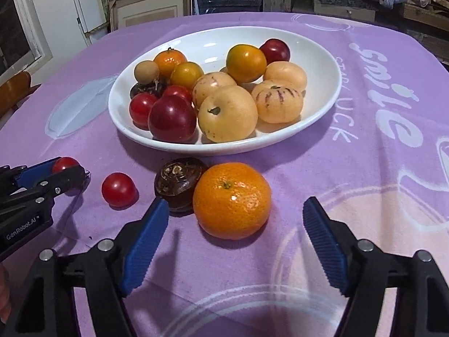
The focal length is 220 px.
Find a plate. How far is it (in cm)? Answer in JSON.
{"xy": [205, 47], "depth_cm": 31.2}
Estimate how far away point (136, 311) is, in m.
0.103
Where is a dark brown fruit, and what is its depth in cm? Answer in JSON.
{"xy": [176, 179], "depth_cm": 14.6}
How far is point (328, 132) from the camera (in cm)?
19.3
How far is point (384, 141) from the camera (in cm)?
17.7
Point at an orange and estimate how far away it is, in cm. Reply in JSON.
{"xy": [231, 202], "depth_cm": 11.5}
